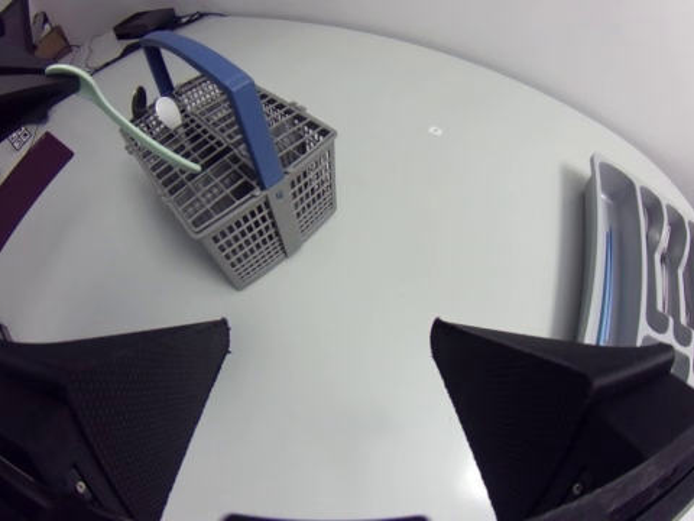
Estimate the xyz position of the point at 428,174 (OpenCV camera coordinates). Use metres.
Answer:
(0.105, -0.109, 0.400)

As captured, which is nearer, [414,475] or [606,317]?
[414,475]

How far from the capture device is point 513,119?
46.0 cm

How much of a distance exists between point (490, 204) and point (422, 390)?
23.7cm

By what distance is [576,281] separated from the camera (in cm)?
32.9

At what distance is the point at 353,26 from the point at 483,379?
2.544 ft

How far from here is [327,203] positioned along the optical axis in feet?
1.117

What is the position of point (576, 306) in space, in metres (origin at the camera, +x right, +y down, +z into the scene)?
(0.268, 0.057, 0.315)

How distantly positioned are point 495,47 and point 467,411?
67.2cm

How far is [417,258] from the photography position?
34.7cm

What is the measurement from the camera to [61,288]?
326 millimetres

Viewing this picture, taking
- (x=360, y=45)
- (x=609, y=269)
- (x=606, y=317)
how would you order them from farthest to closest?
1. (x=360, y=45)
2. (x=609, y=269)
3. (x=606, y=317)

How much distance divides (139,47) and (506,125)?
953 millimetres

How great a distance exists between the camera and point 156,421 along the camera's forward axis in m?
0.058

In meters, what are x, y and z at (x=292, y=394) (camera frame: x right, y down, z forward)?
(-0.049, 0.124, 0.284)

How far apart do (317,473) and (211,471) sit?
10.0cm

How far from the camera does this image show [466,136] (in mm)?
436

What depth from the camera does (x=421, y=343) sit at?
305mm

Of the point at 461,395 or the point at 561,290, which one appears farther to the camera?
the point at 561,290

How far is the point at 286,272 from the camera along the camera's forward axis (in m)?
0.341

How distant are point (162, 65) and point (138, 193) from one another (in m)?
0.196

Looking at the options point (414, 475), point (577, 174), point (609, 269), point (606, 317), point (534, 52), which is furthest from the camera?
point (534, 52)
